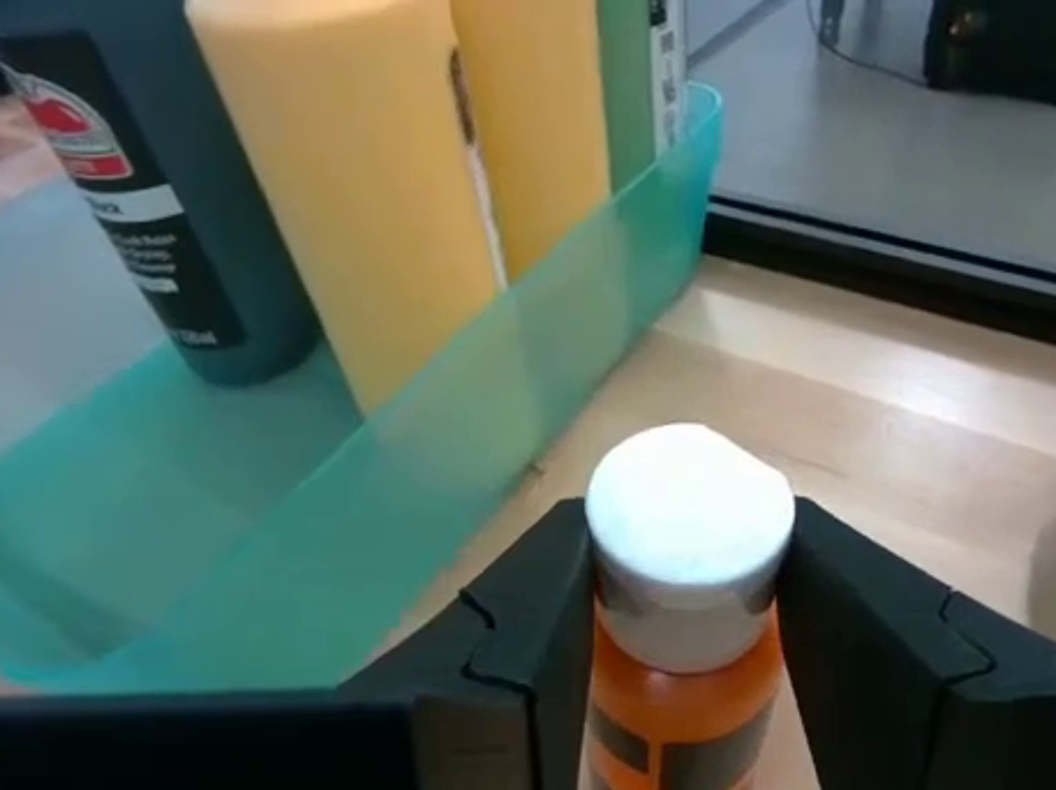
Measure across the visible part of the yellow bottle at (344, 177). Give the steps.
True size ≈ 4.7 cm
Edge pixels: (274, 209), (471, 122)
Apparent size = √((471 - 274)² + (209 - 122)²) = 215 px
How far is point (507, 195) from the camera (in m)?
0.201
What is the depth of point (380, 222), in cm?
16.2
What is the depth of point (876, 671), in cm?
7.3
